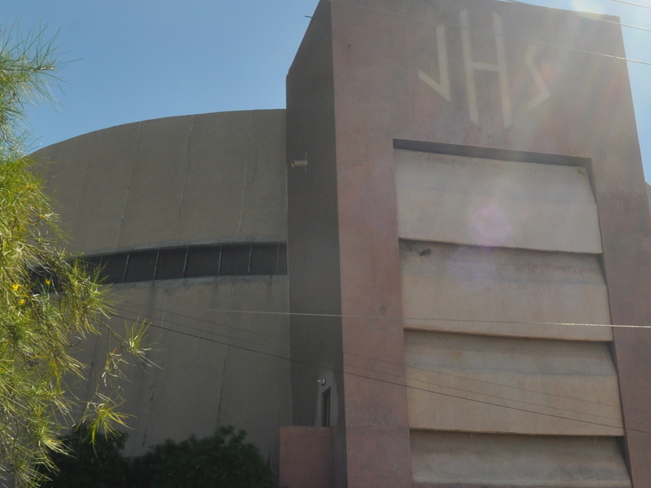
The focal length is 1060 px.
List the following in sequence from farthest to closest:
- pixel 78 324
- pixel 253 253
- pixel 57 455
pixel 253 253
pixel 57 455
pixel 78 324

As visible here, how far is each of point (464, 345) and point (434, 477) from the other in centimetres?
294

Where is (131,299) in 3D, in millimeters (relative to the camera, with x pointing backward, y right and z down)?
(-28580, -5113, 1489)

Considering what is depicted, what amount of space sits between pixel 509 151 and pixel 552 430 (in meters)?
6.30

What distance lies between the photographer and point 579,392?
21.5m

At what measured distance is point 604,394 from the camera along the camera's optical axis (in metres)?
21.7

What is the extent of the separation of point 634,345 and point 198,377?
35.5 ft

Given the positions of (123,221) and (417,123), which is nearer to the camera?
(417,123)

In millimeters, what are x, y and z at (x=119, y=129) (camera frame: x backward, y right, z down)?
(-32757, -6139, -3408)

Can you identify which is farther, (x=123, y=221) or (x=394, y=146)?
(x=123, y=221)

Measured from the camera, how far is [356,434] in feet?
65.3

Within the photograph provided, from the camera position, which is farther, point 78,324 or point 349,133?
point 349,133

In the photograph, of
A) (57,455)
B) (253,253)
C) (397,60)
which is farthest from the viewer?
(253,253)

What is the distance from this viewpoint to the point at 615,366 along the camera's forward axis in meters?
22.0

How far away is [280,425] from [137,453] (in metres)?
3.52

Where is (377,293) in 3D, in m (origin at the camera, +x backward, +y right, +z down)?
(-21.23, 1.05, 1.00)

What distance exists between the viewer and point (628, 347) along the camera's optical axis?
22097mm

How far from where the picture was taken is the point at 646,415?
2150cm

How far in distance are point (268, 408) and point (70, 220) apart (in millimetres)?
9293

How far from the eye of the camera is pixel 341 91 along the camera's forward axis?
22855 mm

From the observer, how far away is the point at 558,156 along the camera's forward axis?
23683mm

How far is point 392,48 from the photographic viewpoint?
23457mm

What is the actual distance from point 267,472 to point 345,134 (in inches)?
288
